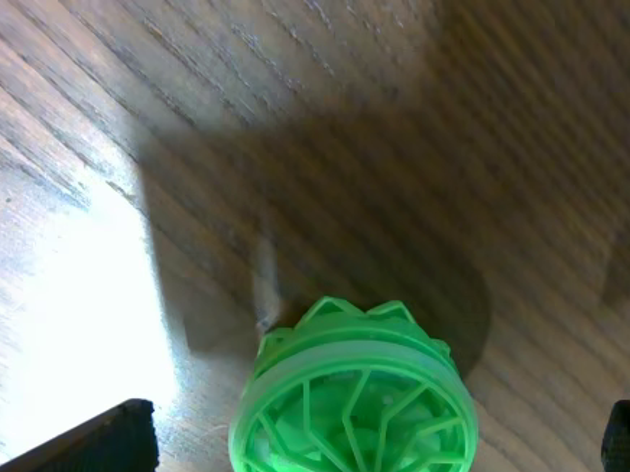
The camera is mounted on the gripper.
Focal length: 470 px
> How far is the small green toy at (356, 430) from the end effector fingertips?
0.4 centimeters
